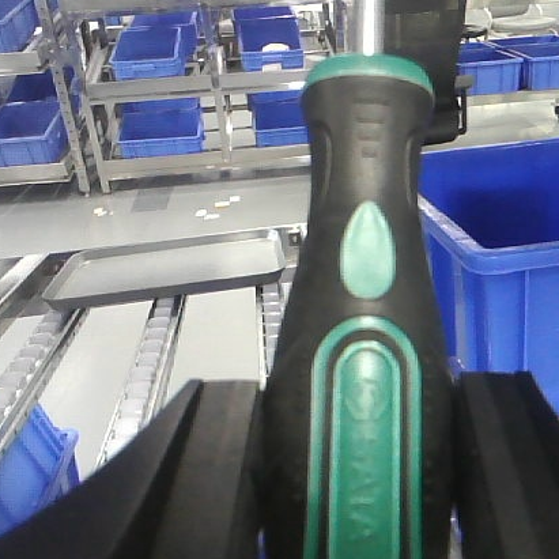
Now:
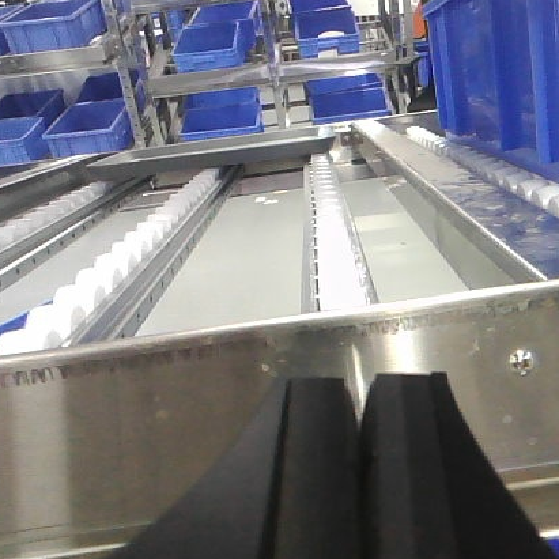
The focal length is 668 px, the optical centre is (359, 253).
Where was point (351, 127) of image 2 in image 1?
[300, 228]
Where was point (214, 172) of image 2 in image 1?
[170, 303]
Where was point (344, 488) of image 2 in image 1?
on the gripper
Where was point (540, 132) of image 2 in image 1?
hidden
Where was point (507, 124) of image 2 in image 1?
hidden
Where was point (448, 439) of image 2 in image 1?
on the gripper
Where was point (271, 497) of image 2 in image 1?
on the gripper
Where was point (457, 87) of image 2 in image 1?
hidden
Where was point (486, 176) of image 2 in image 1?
hidden
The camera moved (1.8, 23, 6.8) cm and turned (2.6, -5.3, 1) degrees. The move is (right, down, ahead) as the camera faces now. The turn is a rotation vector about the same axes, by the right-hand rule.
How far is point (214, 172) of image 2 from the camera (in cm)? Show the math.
Same point in image 1: (170, 303)
Lens distortion: small
With the camera's turn undone = (170, 303) rotated by (-2.6, 5.3, -1) degrees = (236, 335)
Shift in y = 335 - 172 = 163 px
Pixels from centre = 335 - 253 = 82 px
Depth = (focal length * move down - pixels from centre * move ahead) / shift = (668 * 23 - 82 * 6.8) / 163 = (15364 - 557.6) / 163 = 14806.4 / 163 = 90.8 cm
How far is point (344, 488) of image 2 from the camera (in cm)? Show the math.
Same point in image 1: it moves with the camera, so can't triangulate
Estimated depth: about 8.5 cm
